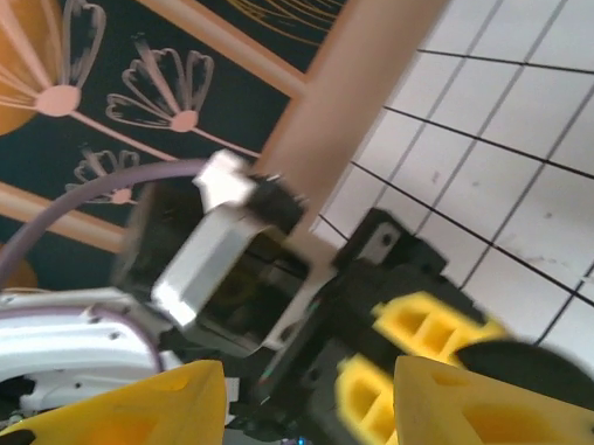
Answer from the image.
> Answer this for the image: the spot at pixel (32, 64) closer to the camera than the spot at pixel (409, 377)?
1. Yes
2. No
2.
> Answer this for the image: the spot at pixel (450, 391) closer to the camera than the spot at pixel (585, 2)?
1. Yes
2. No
1.
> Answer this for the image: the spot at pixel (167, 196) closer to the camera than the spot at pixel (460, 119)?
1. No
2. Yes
2.
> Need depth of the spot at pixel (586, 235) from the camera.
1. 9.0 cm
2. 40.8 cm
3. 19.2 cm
2.
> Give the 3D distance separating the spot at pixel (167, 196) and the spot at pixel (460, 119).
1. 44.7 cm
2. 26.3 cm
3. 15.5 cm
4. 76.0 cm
1.
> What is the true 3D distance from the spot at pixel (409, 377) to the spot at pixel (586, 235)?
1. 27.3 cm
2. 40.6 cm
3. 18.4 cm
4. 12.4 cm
2.
